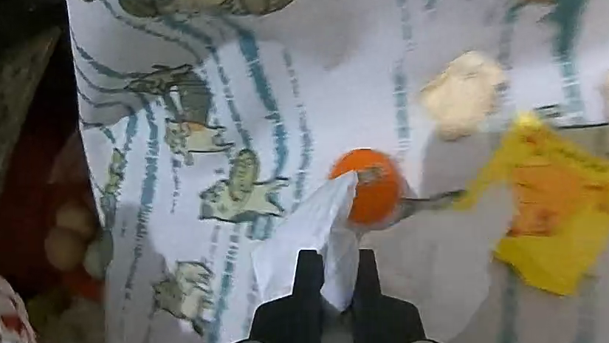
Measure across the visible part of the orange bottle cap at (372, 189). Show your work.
Physical size ≈ 3.0 cm
Endpoints: (351, 150), (389, 221)
Size in pixels = √((389 - 351)² + (221 - 150)²) = 81 px
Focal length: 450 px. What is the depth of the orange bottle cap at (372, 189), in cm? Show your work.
Distance = focal length · physical size / size in pixels = 450 · 3.0 / 81 = 16.7 cm
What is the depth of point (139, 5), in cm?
13.2
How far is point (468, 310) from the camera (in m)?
0.143
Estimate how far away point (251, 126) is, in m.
0.193
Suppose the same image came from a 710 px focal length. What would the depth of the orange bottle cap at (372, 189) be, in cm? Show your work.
Distance = focal length · physical size / size in pixels = 710 · 3.0 / 81 = 26.3 cm
